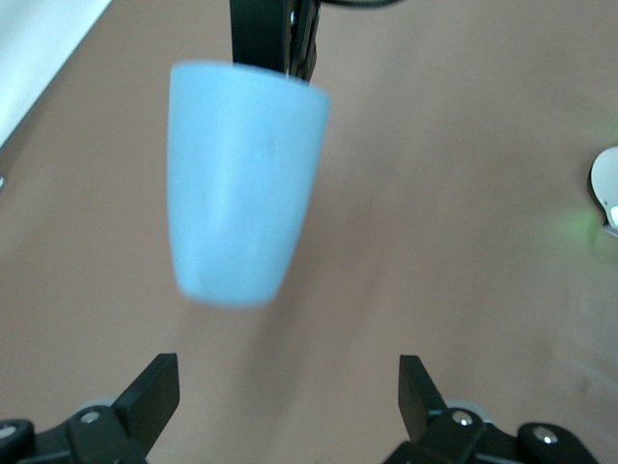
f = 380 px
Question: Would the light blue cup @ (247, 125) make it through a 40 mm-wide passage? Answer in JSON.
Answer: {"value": false}

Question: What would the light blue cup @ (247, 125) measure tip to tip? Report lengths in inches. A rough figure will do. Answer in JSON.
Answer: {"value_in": 4}

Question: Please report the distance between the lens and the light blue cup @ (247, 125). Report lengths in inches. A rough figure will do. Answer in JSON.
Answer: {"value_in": 6}

